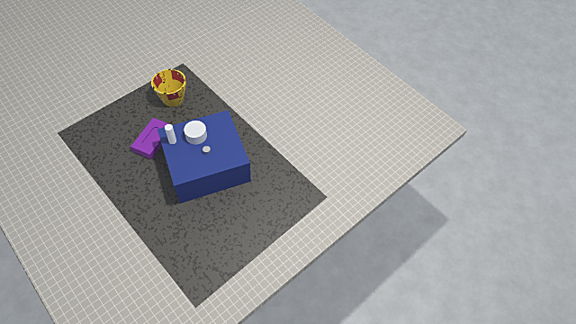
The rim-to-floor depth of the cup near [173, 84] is 6.0 cm.
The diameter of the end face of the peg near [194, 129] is 4.5 cm.
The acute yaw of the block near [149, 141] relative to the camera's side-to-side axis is 67°.
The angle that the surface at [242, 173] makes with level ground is 90°.
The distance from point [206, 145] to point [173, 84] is 25.2 cm.
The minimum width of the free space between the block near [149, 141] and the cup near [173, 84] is 5.1 cm.
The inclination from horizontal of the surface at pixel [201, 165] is 0°.
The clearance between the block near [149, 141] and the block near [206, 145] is 1.0 cm.
